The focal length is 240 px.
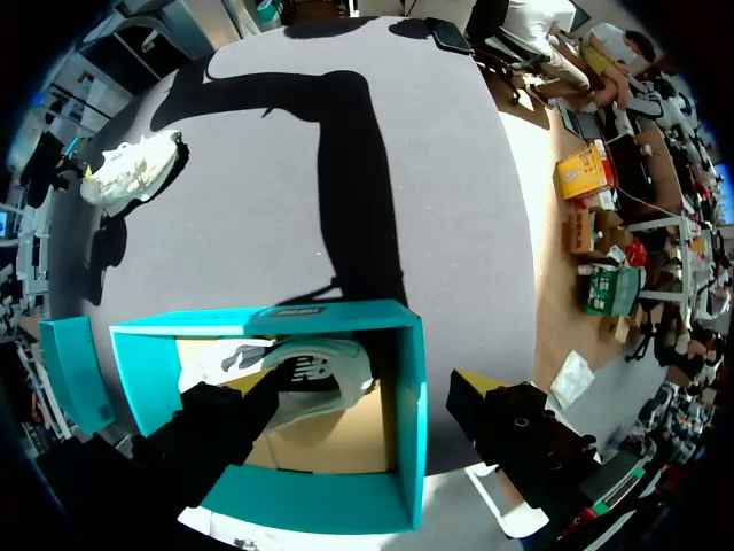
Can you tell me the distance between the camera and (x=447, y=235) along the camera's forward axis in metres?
0.316

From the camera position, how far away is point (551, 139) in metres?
1.051

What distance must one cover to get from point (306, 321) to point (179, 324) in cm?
13.8

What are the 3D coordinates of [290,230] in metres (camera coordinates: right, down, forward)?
(-0.100, -0.069, 0.314)

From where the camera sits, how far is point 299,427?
1.020 feet

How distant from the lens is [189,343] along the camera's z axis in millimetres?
309

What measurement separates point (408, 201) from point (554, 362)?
149.5 cm

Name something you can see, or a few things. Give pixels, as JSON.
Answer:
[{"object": "teal lid", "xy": [76, 367]}]

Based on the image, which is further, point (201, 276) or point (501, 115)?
point (501, 115)

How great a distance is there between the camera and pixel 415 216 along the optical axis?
315mm

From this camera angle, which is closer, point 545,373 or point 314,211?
point 314,211

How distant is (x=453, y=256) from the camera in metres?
0.317

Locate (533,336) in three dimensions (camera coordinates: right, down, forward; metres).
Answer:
(0.277, 0.091, 0.321)

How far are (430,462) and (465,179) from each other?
46.2cm

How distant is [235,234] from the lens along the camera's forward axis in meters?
0.313

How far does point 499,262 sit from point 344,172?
0.843ft

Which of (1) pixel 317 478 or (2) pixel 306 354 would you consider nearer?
(2) pixel 306 354

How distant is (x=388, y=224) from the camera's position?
0.315 m
